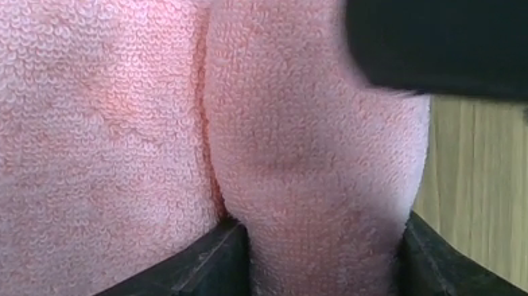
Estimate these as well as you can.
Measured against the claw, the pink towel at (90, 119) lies left.
